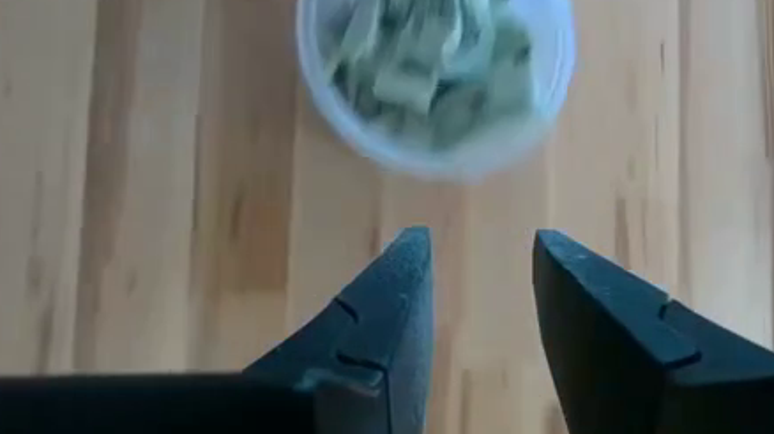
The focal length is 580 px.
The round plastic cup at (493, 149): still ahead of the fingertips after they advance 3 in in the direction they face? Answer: yes
